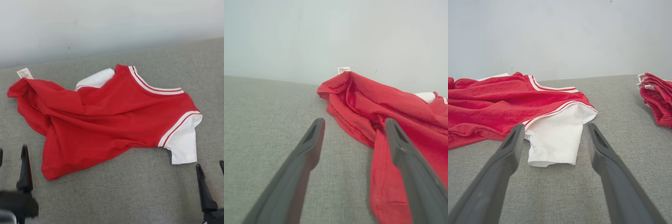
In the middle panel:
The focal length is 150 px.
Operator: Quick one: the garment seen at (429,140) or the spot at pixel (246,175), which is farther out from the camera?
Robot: garment seen at (429,140)
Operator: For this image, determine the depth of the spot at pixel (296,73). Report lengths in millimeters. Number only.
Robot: 545
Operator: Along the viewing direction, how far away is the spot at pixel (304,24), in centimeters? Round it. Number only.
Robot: 47
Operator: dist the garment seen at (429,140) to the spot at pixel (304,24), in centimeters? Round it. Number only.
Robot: 46
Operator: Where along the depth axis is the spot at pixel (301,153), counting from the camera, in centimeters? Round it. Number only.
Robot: 8
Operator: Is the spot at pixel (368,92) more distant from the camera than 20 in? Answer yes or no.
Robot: No.
